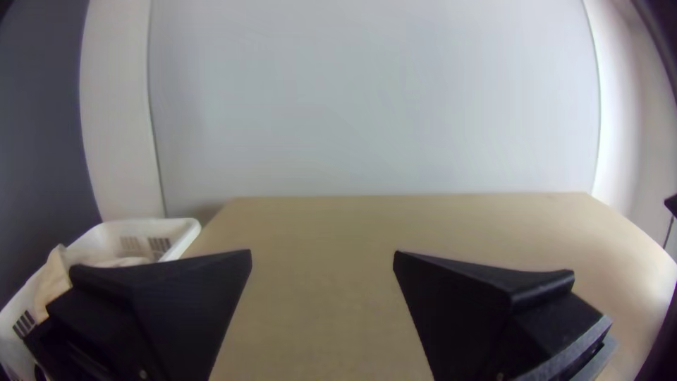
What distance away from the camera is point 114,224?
459 millimetres

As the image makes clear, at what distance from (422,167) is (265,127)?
44.6cm

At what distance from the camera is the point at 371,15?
0.49 meters

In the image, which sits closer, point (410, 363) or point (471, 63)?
point (410, 363)

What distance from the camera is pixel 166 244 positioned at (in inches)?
17.92

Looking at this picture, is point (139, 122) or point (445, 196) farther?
point (139, 122)

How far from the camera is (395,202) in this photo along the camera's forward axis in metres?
0.49

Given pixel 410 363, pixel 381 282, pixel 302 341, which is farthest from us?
pixel 381 282

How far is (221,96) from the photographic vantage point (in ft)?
1.97

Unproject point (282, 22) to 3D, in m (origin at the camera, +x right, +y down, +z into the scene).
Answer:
(-0.102, -0.454, 0.516)

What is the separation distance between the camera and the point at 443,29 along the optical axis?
0.49 metres

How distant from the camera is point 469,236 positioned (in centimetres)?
34.5

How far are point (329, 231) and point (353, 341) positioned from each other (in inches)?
8.20

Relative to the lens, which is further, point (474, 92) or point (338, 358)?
point (474, 92)

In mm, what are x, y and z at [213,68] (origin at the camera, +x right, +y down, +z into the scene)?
(-306, -359, 572)

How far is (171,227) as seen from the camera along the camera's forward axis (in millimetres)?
441

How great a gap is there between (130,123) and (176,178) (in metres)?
0.30

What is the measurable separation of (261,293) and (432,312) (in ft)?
0.74

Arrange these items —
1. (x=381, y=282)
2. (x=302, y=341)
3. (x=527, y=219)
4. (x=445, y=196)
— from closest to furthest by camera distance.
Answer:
(x=302, y=341)
(x=381, y=282)
(x=527, y=219)
(x=445, y=196)

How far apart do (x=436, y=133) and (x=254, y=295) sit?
59.2cm

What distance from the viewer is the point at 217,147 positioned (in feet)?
2.16

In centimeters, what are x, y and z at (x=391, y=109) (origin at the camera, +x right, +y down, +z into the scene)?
(18.2, -22.3, 58.5)

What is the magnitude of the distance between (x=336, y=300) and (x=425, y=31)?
66.0cm
